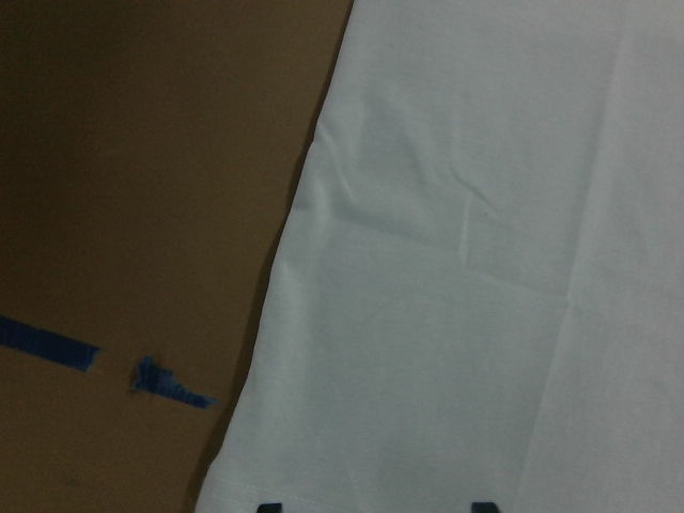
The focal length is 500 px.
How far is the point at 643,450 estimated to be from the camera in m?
0.25

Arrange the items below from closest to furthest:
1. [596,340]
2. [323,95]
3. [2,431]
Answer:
1. [2,431]
2. [323,95]
3. [596,340]

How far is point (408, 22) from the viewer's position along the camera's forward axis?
23.6 centimetres

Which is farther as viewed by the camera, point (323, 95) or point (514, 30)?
point (514, 30)

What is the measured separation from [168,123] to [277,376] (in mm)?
115

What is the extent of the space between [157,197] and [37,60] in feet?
0.23

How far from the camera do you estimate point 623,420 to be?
24.9cm

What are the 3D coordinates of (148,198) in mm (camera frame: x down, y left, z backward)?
(-25, 79, -202)

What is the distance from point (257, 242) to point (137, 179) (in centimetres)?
5.4

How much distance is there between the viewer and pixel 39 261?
0.19 meters

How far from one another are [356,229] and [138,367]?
106mm

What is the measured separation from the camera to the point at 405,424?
221 mm

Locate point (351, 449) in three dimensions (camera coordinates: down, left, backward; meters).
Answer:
(0.082, -0.004, -0.213)

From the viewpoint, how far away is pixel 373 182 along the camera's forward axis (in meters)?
0.23

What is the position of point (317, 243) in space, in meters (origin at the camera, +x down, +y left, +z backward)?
(-0.007, 0.011, -0.217)

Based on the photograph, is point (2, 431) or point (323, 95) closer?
point (2, 431)

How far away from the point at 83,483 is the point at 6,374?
0.164 feet

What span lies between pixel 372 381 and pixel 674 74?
0.779 feet

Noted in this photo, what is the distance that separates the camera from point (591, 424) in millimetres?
244

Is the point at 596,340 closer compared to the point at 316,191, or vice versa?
the point at 316,191

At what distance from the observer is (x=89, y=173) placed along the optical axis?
0.20m

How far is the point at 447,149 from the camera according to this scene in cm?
23.6

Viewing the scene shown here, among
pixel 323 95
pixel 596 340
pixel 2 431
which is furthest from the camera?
pixel 596 340
